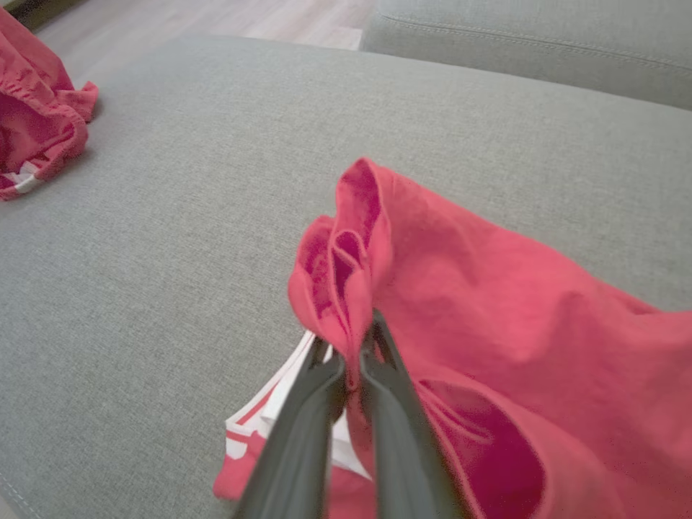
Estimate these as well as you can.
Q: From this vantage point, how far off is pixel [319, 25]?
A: Approximately 128.6 centimetres.
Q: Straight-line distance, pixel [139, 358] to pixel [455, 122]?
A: I'd say 28.3 centimetres.
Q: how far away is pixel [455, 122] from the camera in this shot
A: 29.1 centimetres or so.
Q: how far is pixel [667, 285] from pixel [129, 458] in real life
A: Straight line: 31.0 centimetres.
